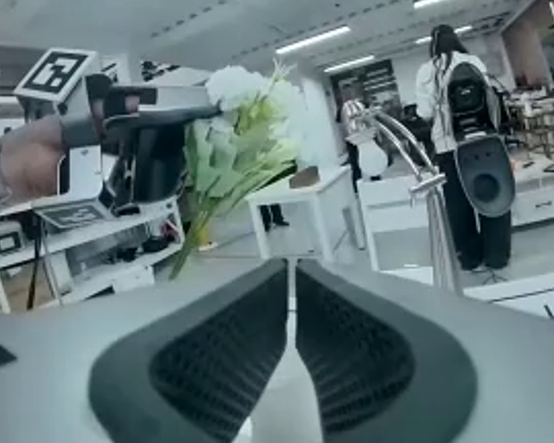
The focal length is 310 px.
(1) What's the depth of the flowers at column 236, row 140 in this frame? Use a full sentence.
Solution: From where the picture was taken, the flowers at column 236, row 140 are about 0.9 ft away.
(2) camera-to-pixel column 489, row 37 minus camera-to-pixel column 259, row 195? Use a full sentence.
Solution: Along the viewing axis, pixel column 489, row 37 lies beyond pixel column 259, row 195 by 5.2 ft.
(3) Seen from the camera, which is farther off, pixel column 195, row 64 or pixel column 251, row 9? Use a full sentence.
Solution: Of the pair pixel column 195, row 64 and pixel column 251, row 9, the one farther out is pixel column 195, row 64.
